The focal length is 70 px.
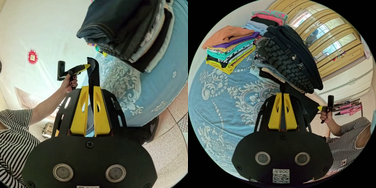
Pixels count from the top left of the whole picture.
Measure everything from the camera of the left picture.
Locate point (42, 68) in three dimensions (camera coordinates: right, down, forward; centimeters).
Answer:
(-95.6, -46.0, 109.9)

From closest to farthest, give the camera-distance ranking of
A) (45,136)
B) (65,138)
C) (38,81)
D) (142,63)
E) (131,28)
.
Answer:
(65,138) < (131,28) < (142,63) < (38,81) < (45,136)

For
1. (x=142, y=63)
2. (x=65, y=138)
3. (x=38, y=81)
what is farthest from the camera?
(x=38, y=81)

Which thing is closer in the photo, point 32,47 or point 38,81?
point 32,47

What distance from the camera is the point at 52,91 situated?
5.367 ft

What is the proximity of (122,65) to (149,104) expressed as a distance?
29.2cm

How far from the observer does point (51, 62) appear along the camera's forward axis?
1059 millimetres

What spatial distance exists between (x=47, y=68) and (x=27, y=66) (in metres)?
0.436

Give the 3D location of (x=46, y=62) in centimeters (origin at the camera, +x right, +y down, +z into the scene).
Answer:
(-81.9, -54.4, 102.7)

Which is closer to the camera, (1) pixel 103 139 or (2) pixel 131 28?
(1) pixel 103 139

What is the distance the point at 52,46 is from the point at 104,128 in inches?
49.44

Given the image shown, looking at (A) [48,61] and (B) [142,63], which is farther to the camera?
(A) [48,61]

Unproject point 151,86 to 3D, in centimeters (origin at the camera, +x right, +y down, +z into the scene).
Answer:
(25.2, -2.9, 26.8)

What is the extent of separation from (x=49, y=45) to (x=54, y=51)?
4.94 inches

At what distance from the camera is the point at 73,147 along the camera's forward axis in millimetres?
45

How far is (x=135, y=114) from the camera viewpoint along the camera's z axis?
366 mm

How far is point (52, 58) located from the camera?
1007 millimetres

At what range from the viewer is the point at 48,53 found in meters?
0.920

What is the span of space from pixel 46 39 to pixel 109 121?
1.262 metres

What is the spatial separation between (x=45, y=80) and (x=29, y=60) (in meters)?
0.553

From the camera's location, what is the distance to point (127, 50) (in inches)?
6.81

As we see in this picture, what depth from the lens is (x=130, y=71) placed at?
37.0cm

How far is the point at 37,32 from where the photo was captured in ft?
1.943
